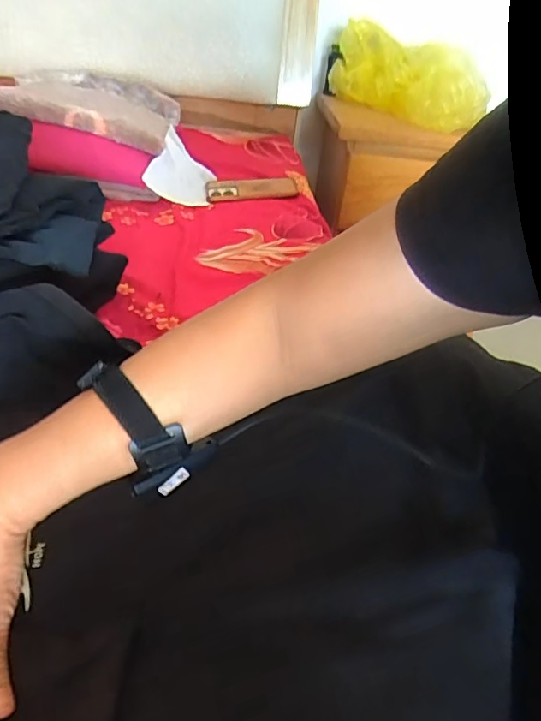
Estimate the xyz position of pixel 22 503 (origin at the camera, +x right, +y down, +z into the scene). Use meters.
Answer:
(-0.147, 0.084, 0.312)

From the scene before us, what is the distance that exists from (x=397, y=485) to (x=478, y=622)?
11.0 centimetres

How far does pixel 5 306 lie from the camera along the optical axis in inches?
17.93

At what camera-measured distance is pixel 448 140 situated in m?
1.046

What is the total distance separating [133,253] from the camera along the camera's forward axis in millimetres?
774

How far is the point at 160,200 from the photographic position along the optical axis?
0.901 metres

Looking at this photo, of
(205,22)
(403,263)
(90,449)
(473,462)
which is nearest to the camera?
(403,263)

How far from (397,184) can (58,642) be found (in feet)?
3.452

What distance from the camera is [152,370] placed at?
0.342 m

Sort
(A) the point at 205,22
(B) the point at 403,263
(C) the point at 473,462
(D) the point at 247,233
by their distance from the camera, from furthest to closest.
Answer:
(A) the point at 205,22
(D) the point at 247,233
(C) the point at 473,462
(B) the point at 403,263

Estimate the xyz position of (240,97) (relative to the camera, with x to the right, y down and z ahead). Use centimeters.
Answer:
(-6.5, -58.4, 116.7)

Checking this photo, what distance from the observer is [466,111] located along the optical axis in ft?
3.443

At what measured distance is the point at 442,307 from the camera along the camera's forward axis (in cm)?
29.5

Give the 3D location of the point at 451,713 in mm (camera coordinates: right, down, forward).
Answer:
(101, 197, 294)

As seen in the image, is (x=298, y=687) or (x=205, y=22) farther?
(x=205, y=22)

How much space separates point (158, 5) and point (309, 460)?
102.5 cm

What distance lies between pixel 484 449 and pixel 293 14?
1010 millimetres

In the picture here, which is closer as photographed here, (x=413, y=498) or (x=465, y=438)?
(x=413, y=498)

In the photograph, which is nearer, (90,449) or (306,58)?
(90,449)

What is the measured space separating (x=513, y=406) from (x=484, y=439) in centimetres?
4.2

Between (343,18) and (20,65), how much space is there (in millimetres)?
667

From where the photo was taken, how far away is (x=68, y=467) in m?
0.323

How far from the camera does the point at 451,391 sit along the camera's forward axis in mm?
494
